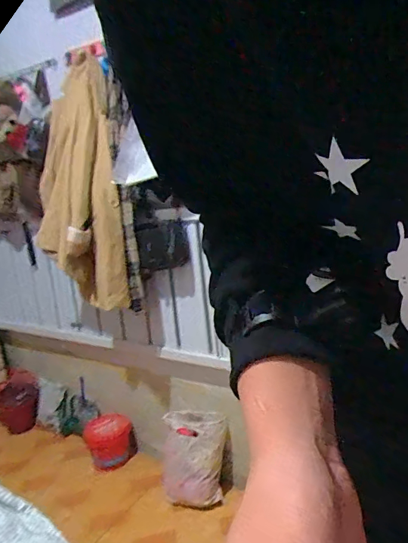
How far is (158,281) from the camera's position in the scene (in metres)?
1.50

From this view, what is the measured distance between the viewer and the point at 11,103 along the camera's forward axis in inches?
58.15

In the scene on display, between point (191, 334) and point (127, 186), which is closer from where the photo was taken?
point (127, 186)

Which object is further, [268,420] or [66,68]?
[66,68]

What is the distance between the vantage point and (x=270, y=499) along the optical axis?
22.1 cm

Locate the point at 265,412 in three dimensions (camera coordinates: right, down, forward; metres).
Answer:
(0.039, 0.089, 0.264)

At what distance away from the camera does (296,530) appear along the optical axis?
7.79 inches

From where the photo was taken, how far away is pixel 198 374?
1754 millimetres

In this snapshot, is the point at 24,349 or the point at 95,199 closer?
the point at 95,199

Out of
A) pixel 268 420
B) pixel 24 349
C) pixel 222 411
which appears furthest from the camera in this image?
pixel 24 349

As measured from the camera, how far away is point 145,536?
4.907 feet

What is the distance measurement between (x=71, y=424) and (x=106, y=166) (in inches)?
59.03

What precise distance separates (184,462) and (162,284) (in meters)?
0.64

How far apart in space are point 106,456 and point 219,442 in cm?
61.2

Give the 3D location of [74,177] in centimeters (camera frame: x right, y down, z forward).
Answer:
(-40.6, -29.5, 131.3)

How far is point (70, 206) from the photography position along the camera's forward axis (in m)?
1.32

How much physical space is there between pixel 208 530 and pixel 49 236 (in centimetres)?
117.4

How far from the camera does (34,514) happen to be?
735mm

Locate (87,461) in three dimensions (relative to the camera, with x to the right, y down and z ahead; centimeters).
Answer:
(-56.9, 93.4, 204.9)

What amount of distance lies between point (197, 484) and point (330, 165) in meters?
1.51

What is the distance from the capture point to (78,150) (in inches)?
51.51

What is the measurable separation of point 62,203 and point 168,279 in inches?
17.31

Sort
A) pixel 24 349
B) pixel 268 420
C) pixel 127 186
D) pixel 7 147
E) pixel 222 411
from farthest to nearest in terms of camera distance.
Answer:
1. pixel 24 349
2. pixel 222 411
3. pixel 7 147
4. pixel 127 186
5. pixel 268 420
